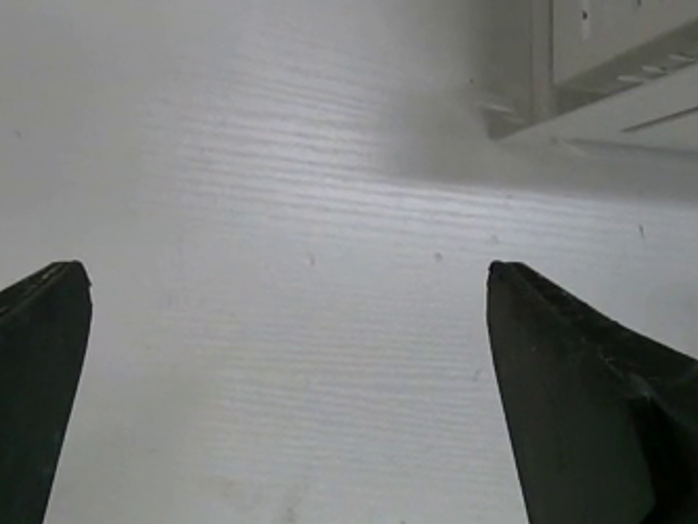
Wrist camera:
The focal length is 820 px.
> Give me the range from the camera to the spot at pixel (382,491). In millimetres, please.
297 mm.
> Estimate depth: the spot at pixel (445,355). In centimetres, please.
30.6 cm.
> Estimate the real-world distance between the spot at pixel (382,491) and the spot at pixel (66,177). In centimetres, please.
15.4 cm.
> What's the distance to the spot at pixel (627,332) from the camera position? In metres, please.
0.108 m.
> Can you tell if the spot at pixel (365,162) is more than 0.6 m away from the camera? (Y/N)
N.
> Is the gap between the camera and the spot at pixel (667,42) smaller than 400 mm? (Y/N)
Y.
